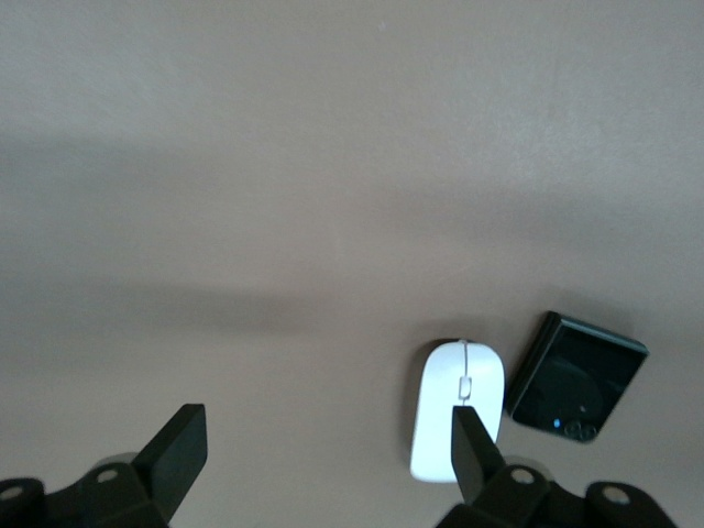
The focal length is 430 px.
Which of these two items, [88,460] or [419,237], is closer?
[419,237]

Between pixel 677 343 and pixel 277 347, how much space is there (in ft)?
0.94

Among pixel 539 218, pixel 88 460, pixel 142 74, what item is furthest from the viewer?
pixel 88 460

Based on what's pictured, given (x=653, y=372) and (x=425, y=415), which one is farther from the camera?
(x=653, y=372)

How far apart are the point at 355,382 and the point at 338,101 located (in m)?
0.18

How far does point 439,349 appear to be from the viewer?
0.28 metres

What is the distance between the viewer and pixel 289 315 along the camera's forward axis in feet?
0.91

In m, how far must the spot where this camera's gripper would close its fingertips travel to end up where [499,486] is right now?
0.08

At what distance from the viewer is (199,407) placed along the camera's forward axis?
149mm

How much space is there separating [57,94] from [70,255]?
9.1 centimetres

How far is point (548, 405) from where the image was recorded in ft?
0.98

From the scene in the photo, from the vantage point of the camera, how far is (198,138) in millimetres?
242

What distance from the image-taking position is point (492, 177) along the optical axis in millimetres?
262

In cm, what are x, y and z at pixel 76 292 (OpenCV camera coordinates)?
(-17.3, 1.4, 26.2)

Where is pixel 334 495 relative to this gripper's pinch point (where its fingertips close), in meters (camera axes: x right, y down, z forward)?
(-0.005, 0.109, 0.155)

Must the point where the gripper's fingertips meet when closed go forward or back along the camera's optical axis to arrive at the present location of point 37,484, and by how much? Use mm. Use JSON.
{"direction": "back", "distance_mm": 63}

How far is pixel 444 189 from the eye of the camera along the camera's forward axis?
0.858 feet

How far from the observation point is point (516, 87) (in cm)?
24.8

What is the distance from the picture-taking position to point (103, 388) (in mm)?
281

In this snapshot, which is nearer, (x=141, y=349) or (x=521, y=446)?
(x=141, y=349)

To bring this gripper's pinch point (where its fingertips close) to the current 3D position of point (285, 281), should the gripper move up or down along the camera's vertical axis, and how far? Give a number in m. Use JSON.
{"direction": "up", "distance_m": 0.054}

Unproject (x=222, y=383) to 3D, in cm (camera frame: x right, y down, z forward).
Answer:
(-8.9, 7.7, 28.6)

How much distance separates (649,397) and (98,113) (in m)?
0.41

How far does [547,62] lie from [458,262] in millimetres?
128

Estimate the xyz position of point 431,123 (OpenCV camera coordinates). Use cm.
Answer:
(4.5, -8.5, 25.0)

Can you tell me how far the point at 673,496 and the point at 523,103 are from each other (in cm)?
33.9

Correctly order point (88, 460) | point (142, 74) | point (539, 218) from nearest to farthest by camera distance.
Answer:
1. point (142, 74)
2. point (539, 218)
3. point (88, 460)
